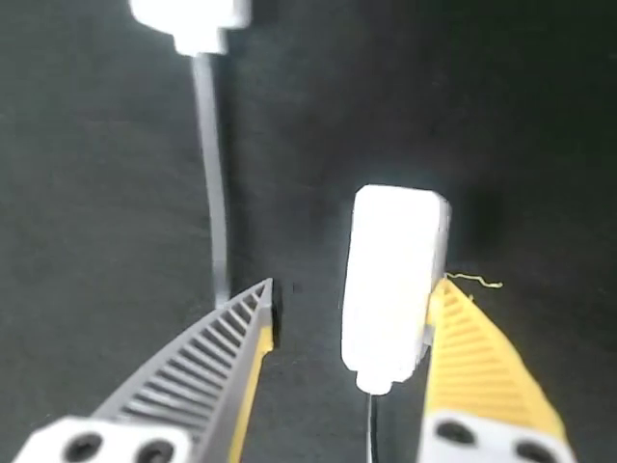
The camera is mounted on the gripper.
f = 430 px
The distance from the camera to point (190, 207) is 0.152 metres.
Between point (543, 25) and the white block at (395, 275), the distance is 0.077 metres.
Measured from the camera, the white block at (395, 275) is 0.119 metres away.
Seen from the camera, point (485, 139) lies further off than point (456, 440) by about 0.049 metres.
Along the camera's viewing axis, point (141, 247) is 0.160 metres out.
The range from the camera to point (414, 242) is 0.116 metres.
